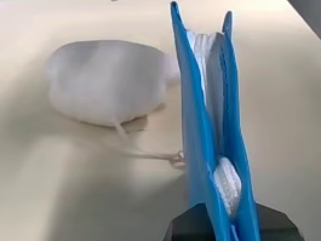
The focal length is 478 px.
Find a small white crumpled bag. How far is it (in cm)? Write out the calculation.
Pixel: (106, 81)
Opposite edges: (47, 59), (163, 100)
Apparent size = √((163 − 47)² + (100 − 59)²) = 123 px
Physical size ≈ 8.0 cm
Depth = focal length × physical size / apparent size = 478 × 8.0 / 123 = 31.1 cm
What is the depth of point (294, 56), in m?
0.404
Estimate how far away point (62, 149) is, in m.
0.282
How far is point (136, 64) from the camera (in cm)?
29.7
